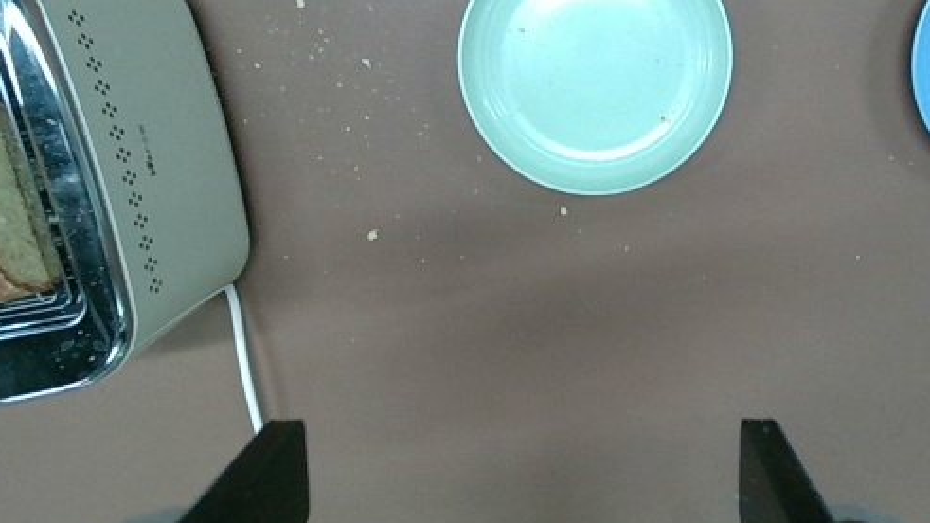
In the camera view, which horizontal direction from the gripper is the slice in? Left
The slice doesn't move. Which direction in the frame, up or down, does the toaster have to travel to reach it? Down
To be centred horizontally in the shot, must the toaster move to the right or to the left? Right
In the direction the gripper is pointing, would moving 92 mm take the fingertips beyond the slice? No
